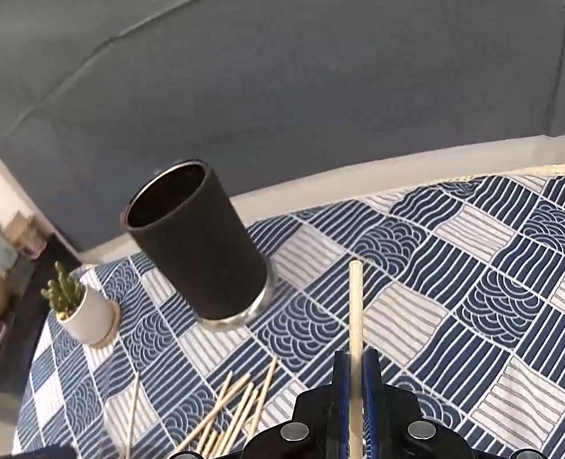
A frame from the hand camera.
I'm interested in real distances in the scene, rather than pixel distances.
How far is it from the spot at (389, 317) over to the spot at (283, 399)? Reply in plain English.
Roughly 13.2 centimeters.
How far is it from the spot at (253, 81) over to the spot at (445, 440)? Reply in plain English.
Roughly 44.2 centimeters.
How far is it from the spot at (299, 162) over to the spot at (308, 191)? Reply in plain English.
Roughly 5.2 centimeters.
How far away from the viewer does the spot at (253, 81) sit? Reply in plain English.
The spot at (253, 81) sits about 42.8 centimeters away.
